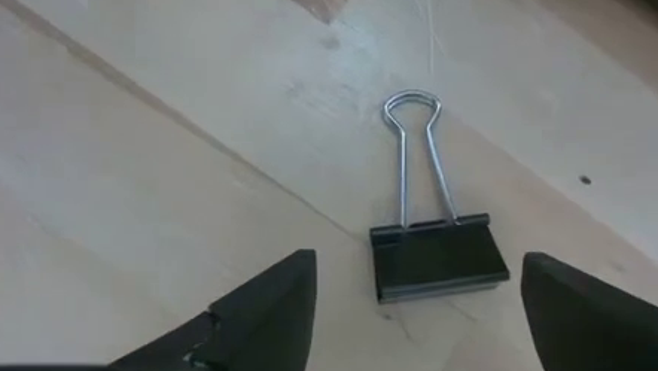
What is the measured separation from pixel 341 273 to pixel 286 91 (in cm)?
5.2

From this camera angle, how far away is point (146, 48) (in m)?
0.136

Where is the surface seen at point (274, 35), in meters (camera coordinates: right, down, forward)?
(-0.015, -0.042, 0.136)

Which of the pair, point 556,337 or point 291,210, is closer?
point 556,337

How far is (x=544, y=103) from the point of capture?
0.446 feet

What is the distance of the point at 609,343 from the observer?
70 millimetres

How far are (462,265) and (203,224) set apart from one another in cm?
6.9

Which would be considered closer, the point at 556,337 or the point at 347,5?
the point at 556,337

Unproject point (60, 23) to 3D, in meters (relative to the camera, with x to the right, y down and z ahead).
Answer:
(-0.071, -0.043, 0.136)

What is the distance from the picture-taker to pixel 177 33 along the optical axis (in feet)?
0.447

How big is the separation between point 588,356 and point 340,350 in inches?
2.74

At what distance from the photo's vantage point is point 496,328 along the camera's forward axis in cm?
13.1

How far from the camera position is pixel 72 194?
133 millimetres

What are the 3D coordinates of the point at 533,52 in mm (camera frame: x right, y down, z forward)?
(61, -39, 137)

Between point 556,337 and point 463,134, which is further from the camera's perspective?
point 463,134

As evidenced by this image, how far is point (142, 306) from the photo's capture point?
0.131 metres

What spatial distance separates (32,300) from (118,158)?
42mm

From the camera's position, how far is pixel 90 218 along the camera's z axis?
13.2 centimetres

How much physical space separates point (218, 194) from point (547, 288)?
0.086 meters

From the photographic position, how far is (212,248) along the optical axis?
132 mm
